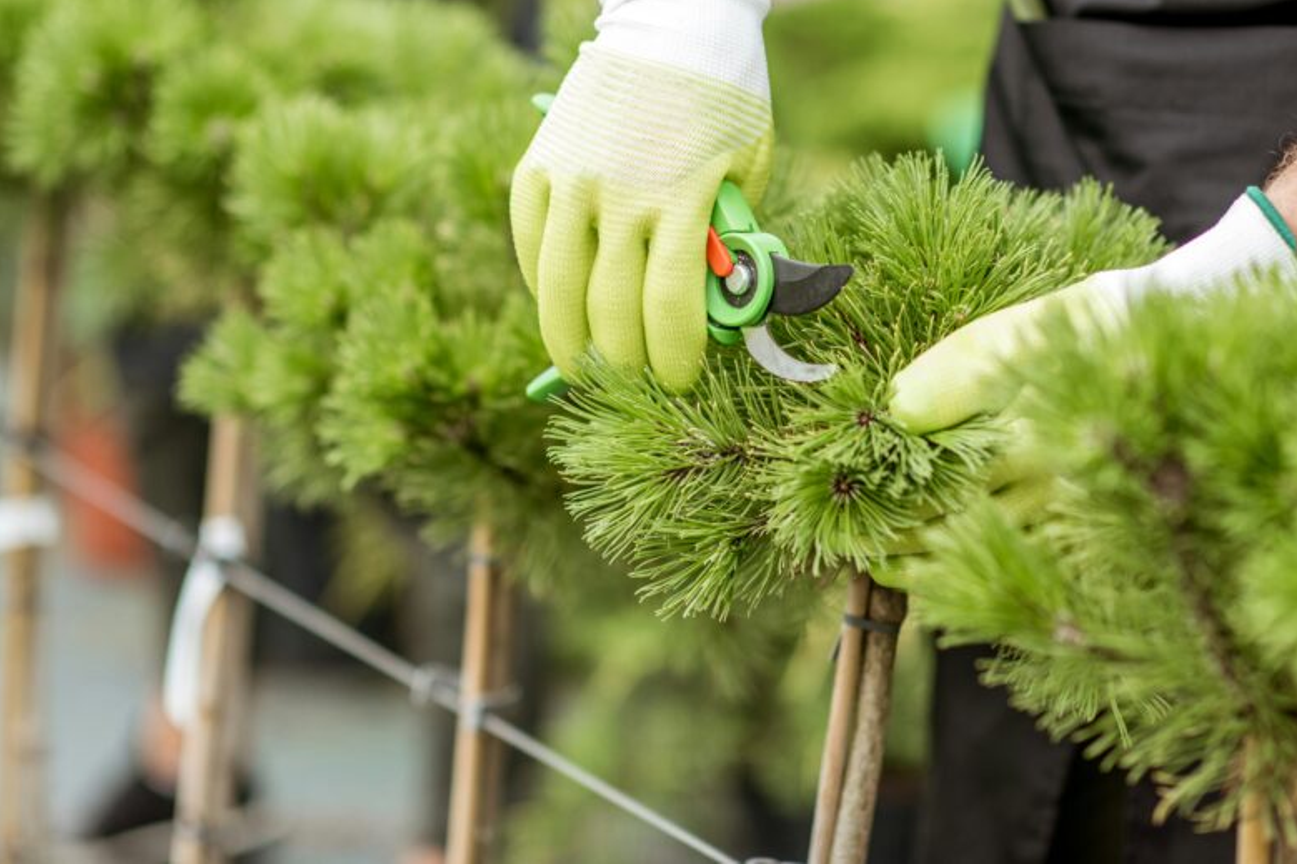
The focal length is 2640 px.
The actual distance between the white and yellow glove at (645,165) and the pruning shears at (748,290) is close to 77 millimeters.
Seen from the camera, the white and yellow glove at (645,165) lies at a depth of 1186 millimeters.
